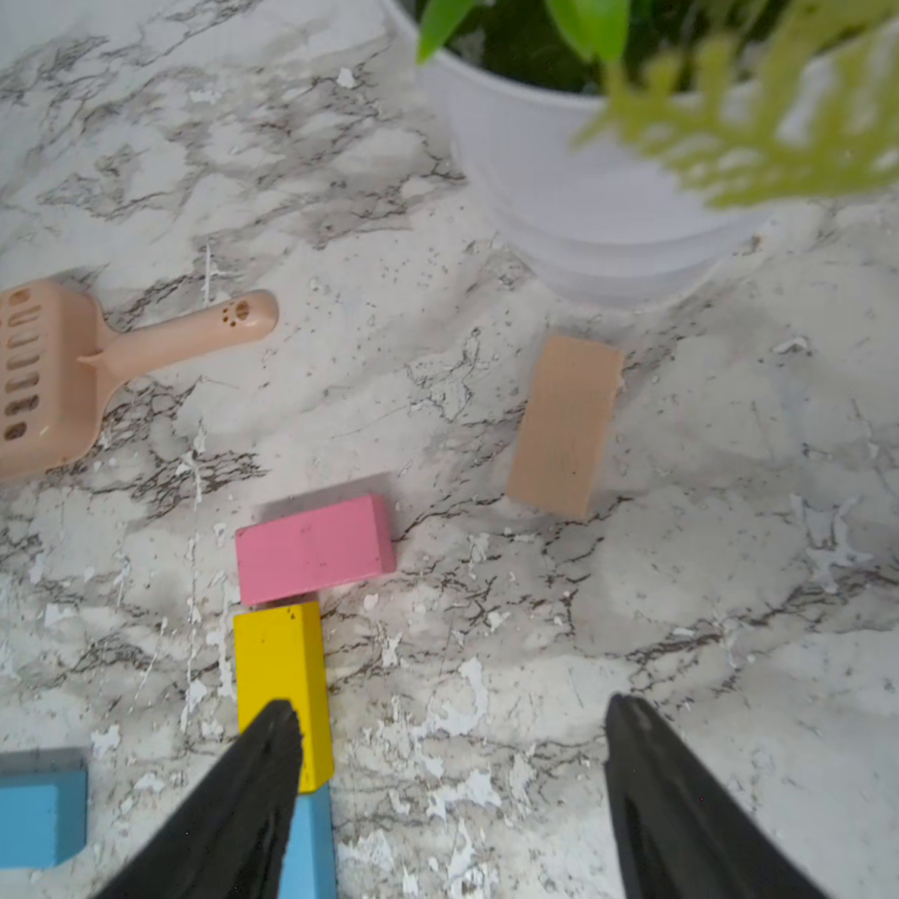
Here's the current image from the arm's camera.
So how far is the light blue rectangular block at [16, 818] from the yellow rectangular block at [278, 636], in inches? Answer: 5.4
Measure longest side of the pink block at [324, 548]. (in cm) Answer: 6.3
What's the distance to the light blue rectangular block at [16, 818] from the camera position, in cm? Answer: 20.8
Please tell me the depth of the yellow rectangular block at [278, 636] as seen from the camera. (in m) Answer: 0.192
